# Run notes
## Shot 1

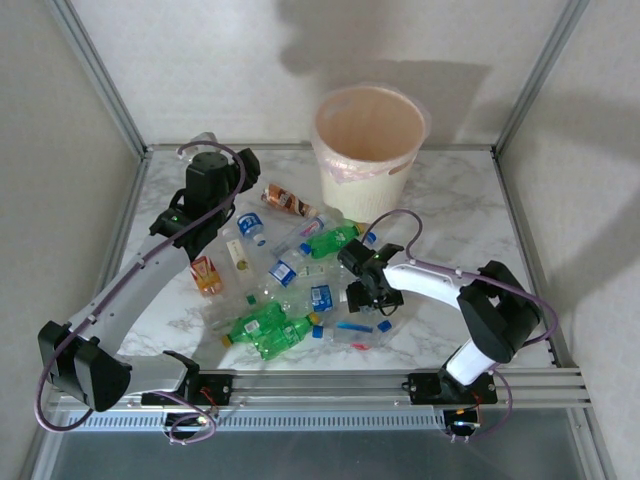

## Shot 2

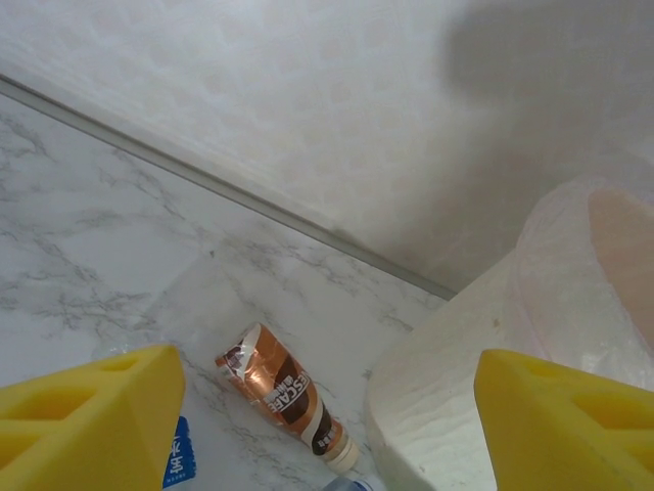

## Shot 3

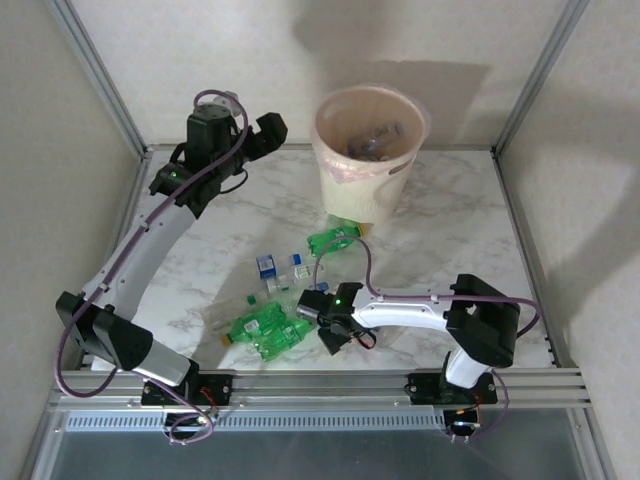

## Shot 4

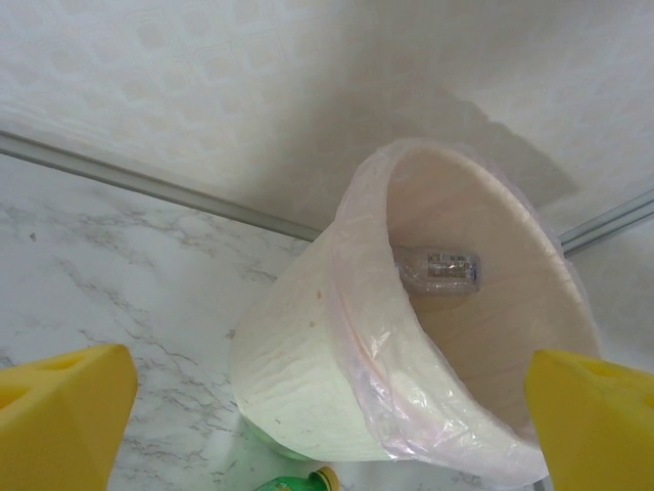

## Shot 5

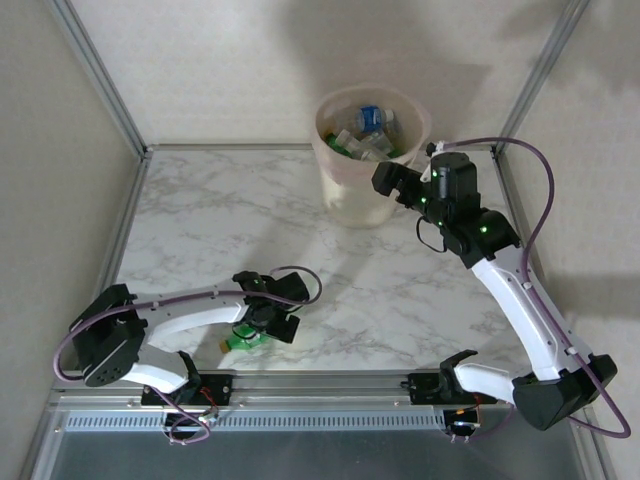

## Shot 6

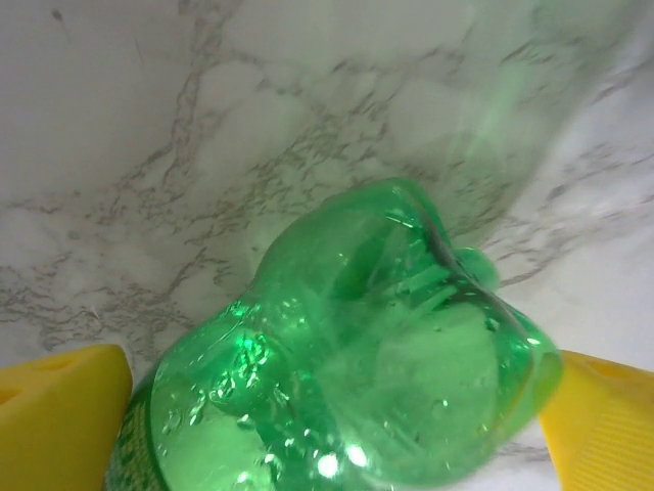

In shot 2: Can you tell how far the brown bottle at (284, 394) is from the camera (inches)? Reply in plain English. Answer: 14.2 inches, roughly.
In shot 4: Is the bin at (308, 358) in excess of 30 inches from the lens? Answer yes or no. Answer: no
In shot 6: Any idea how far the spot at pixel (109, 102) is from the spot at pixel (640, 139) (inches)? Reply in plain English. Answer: Straight line: 5.4 inches.
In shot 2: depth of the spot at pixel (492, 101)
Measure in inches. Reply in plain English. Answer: The camera is 16.4 inches from the spot at pixel (492, 101).
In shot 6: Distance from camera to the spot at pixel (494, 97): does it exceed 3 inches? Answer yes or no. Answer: yes
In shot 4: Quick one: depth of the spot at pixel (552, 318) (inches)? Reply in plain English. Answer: Estimated at 15.7 inches.
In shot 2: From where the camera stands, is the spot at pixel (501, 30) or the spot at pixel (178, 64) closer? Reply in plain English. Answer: the spot at pixel (501, 30)
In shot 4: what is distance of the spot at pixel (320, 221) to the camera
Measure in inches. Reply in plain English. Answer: Its depth is about 26.1 inches.
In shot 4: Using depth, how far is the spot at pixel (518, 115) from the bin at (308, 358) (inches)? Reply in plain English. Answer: Around 15.3 inches, point to point.
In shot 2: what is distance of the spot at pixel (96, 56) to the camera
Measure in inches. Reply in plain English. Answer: 17.8 inches or so.
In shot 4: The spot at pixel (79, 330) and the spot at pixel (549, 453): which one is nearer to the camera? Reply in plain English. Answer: Going with the spot at pixel (549, 453).
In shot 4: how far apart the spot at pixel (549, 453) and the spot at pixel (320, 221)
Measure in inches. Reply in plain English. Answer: 23.0 inches
